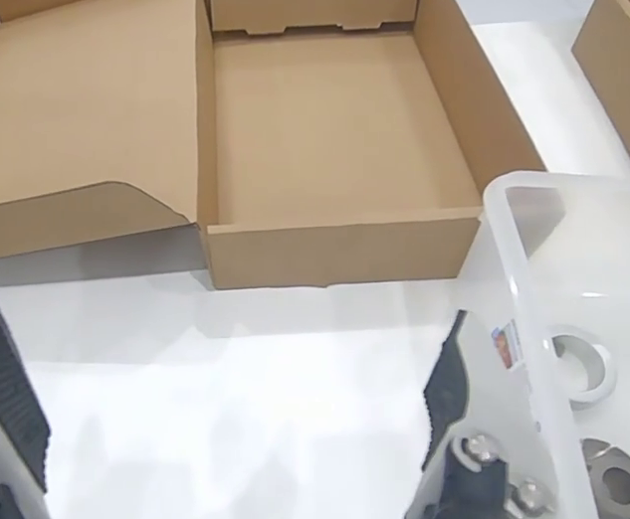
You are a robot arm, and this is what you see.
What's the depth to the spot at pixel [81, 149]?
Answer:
31.7 centimeters
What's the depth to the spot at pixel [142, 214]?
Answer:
24.6 centimeters
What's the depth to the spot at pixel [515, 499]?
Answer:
8.9 centimeters
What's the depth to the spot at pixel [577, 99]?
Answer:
48.4 centimeters
